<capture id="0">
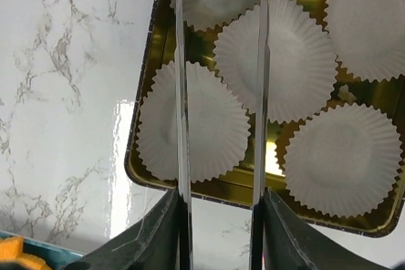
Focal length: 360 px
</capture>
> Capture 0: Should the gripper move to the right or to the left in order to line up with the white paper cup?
right
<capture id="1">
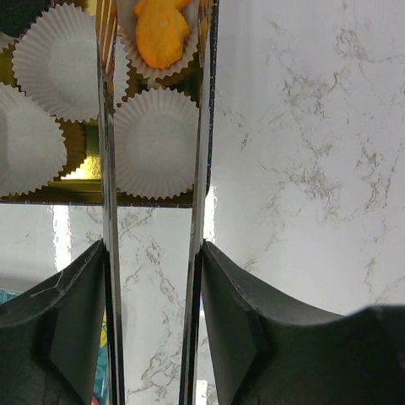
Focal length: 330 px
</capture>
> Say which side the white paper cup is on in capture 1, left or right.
left
